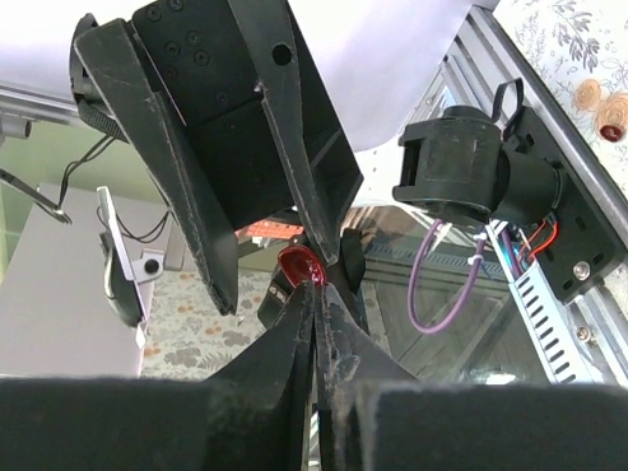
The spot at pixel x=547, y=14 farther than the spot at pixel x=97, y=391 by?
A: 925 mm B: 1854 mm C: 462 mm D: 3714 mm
C
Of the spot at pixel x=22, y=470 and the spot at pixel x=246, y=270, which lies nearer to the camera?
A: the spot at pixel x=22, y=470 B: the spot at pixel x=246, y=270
A
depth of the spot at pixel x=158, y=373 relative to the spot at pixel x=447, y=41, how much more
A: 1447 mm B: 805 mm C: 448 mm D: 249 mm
A
